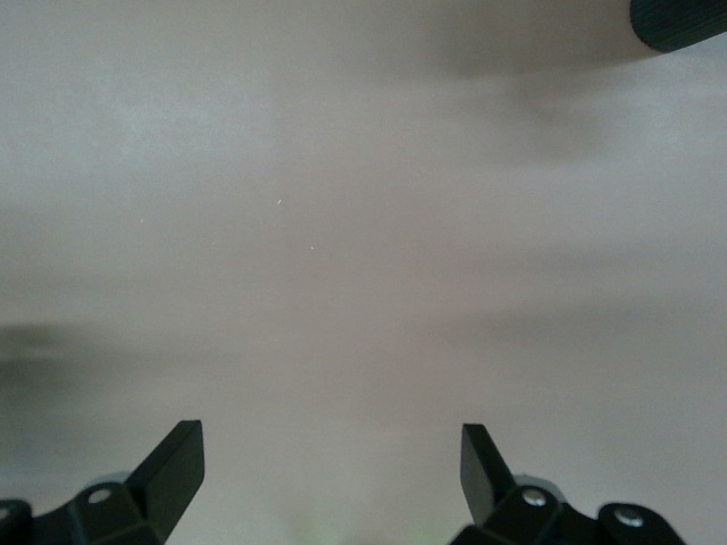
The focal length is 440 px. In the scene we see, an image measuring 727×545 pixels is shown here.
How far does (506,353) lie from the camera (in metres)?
0.58

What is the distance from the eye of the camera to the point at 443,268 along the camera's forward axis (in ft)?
1.81

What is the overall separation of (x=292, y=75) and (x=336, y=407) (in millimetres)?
422

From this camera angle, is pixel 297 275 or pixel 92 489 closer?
pixel 92 489

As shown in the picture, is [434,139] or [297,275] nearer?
[434,139]

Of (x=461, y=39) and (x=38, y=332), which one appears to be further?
(x=38, y=332)

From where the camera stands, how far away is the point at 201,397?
0.60 metres

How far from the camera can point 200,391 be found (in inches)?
23.46

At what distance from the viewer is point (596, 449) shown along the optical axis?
1.999 ft

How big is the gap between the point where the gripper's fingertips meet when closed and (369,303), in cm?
40.1

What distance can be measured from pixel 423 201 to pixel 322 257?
0.465ft

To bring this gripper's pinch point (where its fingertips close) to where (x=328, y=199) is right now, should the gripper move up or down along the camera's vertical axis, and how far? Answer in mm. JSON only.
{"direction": "up", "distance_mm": 151}

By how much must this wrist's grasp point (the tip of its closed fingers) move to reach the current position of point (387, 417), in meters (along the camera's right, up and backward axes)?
(0.040, -0.136, -0.438)

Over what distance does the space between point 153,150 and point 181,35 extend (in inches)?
5.23

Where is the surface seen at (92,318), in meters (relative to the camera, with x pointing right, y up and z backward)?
(-0.360, -0.058, -0.572)

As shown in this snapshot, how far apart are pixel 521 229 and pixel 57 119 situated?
22.49 inches

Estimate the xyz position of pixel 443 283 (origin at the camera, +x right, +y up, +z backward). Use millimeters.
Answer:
(97, -11, -556)

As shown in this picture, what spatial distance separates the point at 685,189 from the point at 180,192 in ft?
2.01

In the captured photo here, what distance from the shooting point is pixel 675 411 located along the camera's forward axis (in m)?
0.59

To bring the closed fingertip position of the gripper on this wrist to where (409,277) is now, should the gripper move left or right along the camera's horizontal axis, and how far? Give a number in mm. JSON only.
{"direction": "right", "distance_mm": 65}

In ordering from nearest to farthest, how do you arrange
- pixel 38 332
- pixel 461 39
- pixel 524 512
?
pixel 524 512, pixel 461 39, pixel 38 332

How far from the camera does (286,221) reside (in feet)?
1.77

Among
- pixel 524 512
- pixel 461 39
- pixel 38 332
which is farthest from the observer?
pixel 38 332

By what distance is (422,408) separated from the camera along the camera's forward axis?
59.8 cm

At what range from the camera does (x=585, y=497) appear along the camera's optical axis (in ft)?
2.06

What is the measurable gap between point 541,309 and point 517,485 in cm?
48.3

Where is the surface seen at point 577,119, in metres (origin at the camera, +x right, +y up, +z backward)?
(0.246, 0.180, -0.508)
